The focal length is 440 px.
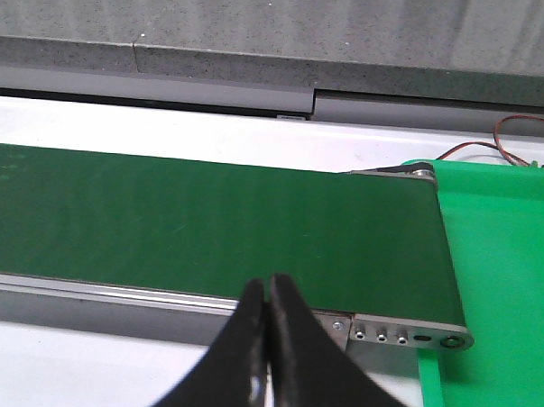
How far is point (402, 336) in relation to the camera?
1.024 ft

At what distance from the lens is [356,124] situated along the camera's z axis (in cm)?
59.4

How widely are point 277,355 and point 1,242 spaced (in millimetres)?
337

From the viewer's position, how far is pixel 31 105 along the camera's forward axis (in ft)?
1.993

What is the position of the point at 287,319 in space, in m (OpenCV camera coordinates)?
(0.003, 0.023, 0.089)

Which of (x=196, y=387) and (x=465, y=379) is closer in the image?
(x=196, y=387)

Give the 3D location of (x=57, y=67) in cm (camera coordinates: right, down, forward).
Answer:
(-27.8, -17.6, 57.0)

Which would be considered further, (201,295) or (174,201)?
(174,201)

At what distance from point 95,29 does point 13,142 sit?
6.92 inches

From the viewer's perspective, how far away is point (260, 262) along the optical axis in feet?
1.125

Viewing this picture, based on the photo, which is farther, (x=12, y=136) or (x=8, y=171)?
(x=12, y=136)

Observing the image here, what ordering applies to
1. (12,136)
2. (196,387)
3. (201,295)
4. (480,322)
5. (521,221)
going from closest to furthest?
(196,387), (201,295), (480,322), (521,221), (12,136)

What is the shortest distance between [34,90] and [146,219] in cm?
37.6

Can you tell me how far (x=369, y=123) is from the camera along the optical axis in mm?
596

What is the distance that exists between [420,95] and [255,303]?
0.504 meters

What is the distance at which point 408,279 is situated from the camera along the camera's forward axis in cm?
33.4

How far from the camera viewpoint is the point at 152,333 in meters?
0.364

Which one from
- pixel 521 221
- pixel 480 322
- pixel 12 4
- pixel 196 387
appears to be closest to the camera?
pixel 196 387

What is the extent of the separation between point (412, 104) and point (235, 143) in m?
0.231

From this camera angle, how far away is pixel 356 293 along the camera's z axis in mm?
325

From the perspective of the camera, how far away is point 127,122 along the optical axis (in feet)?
1.926

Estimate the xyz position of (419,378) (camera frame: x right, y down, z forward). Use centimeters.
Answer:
(11.3, 13.4, 35.0)

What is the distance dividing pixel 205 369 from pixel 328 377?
0.065ft
